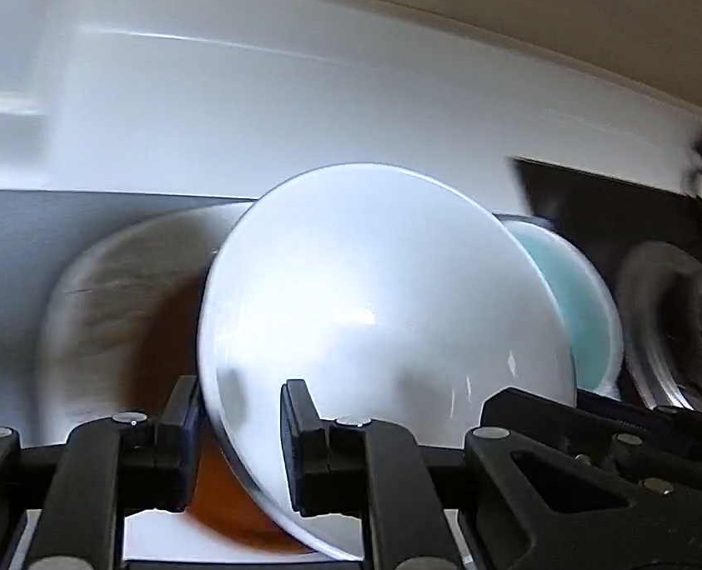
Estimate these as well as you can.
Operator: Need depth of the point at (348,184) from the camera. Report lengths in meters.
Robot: approximately 0.167 meters
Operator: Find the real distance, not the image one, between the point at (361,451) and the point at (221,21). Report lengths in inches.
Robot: approximately 15.6 inches
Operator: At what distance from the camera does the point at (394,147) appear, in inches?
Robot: approximately 17.6 inches
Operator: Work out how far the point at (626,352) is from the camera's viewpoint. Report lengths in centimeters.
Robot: approximately 44.7 centimeters
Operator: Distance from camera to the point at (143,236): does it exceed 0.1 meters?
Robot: yes
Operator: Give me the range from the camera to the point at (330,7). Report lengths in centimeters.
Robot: approximately 43.0 centimeters
